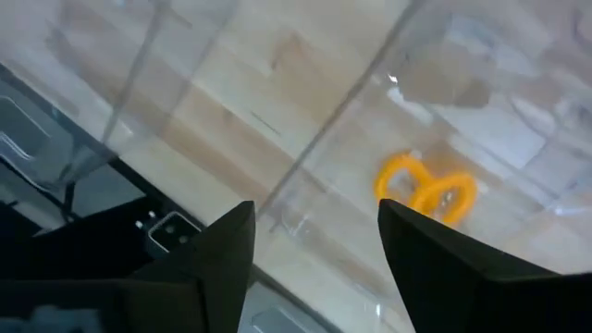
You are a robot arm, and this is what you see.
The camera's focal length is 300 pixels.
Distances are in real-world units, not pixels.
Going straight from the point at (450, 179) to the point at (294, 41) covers 0.156 m.
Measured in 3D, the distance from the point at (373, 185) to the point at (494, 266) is 0.194 m.
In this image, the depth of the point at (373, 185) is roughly 0.253 m.
